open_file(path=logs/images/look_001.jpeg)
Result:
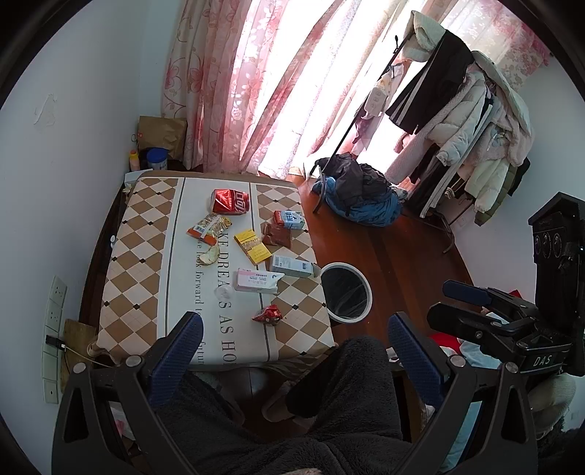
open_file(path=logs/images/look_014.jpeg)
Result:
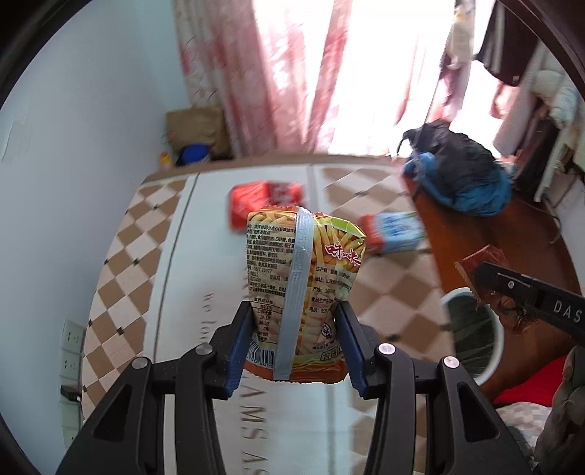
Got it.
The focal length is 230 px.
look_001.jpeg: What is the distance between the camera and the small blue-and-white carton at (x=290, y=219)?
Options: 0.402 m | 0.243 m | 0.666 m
0.666 m
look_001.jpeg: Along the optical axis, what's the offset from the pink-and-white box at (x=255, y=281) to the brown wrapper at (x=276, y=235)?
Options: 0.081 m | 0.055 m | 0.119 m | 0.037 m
0.119 m
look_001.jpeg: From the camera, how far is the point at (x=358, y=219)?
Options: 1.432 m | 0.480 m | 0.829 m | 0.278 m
1.432 m
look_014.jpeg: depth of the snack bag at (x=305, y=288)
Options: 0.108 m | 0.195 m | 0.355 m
0.108 m
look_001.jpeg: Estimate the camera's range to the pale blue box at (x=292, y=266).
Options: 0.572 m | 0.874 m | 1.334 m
0.572 m
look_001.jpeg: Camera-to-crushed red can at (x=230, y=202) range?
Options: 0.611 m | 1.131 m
0.611 m
